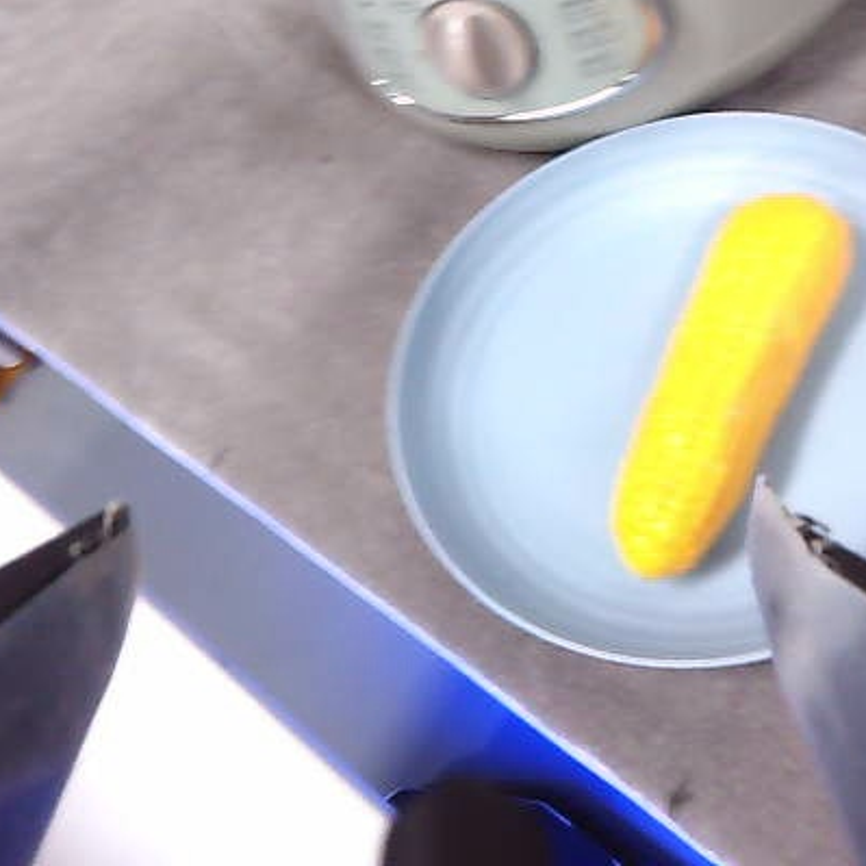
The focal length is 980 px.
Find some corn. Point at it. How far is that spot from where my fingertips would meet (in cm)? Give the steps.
Where the fingertips would meet: pixel (448, 530), depth ~ 13.4 cm
Corn: pixel (775, 268), depth ~ 29.8 cm
Ahead = object depth - fingertip depth = 29.8 - 13.4 = 16.4 cm
Right of the fingertips ~ 9.9 cm
Down from the fingertips ~ -4.8 cm
Distance = sqrt(ahead**2 + right**2 + down**2) = sqrt(16.4**2 + 9.9**2 + (-4.8)**2) = 19.7 cm
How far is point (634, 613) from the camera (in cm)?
29.2
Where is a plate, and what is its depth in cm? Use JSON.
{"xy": [535, 328], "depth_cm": 36.4}
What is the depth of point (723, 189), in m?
0.359
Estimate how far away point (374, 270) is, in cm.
41.9
